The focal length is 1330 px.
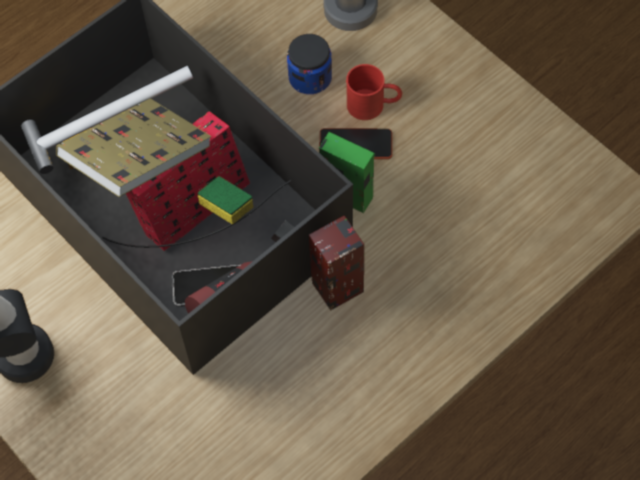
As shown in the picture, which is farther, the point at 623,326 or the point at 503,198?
the point at 623,326

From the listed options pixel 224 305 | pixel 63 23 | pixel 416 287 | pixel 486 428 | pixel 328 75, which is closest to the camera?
pixel 224 305

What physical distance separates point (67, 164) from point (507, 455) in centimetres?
128.0

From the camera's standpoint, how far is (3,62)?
12.283 ft

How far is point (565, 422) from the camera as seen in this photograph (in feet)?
10.539

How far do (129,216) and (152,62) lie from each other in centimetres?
36.2

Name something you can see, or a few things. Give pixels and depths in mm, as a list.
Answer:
- hammer [95,118]: 2494 mm
- jar [309,64]: 2614 mm

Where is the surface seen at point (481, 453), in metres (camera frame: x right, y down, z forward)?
(0.386, 0.511, 3.181)

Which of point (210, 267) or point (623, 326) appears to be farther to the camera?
point (623, 326)

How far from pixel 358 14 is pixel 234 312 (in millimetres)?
747

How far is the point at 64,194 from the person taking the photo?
8.527 feet

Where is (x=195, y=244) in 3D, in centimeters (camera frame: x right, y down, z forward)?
(-23.8, 0.9, 254.1)

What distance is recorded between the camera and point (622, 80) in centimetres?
366.8

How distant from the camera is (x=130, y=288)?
234.7cm

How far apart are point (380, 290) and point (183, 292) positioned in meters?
0.369

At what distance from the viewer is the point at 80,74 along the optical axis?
2.601 meters

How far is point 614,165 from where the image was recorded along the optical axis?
8.544 feet

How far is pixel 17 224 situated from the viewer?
2.574 m
